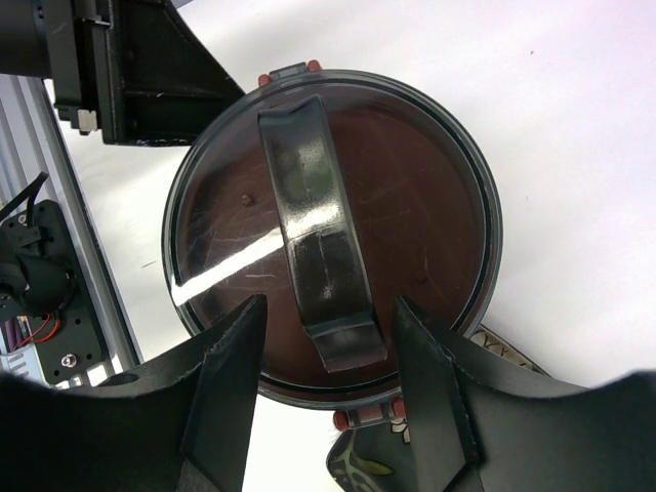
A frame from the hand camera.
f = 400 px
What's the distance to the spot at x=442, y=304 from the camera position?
154 mm.

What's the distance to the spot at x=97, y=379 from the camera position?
419 mm.

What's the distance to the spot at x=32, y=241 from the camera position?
439 mm.

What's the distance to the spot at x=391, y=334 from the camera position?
151 mm.

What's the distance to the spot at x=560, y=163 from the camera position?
398 mm.

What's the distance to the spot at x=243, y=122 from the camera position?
169 mm.

